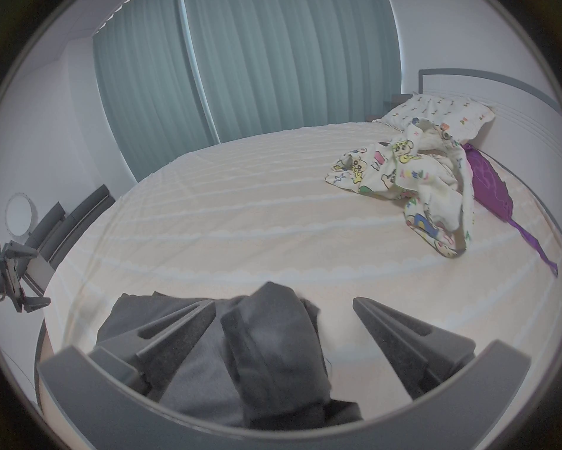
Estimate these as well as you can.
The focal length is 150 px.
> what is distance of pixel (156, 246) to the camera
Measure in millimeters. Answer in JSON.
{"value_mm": 245}
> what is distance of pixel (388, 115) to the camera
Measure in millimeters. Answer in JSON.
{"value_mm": 761}
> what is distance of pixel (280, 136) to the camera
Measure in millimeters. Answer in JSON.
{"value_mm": 827}
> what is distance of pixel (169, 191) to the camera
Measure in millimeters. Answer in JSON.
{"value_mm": 464}
